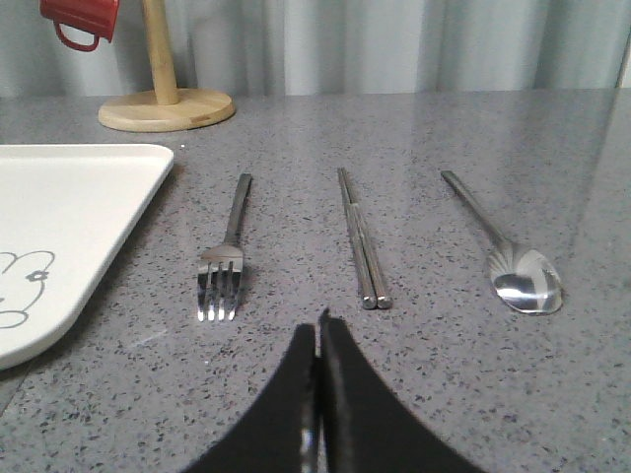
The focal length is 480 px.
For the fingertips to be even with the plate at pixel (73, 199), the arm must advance 24.4 cm.
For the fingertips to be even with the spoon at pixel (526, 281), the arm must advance 13.3 cm.
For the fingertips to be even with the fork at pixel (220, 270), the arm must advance 13.6 cm.
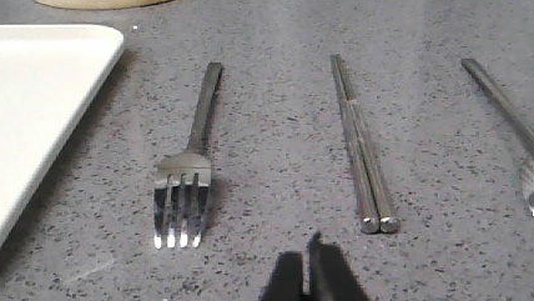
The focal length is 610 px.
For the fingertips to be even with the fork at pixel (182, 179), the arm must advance 14.1 cm.
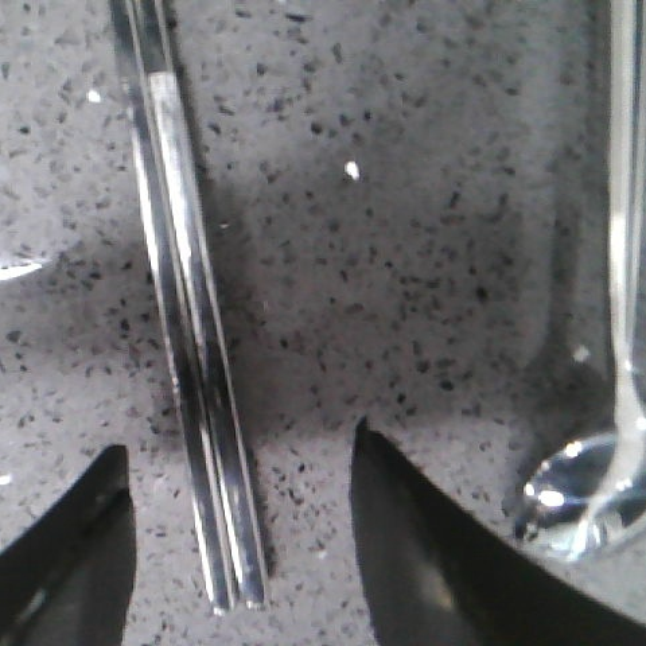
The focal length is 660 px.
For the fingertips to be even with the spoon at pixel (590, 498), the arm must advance 3.1 cm.
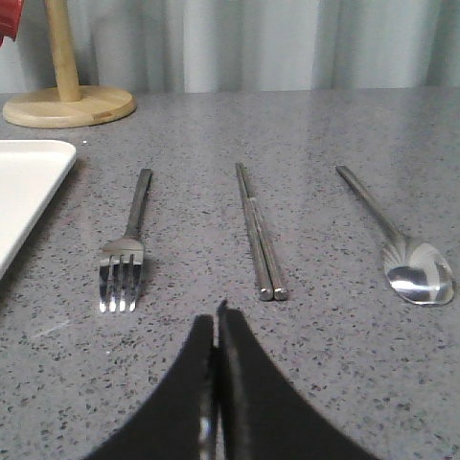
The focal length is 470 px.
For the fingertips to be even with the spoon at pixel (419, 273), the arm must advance 13.4 cm.
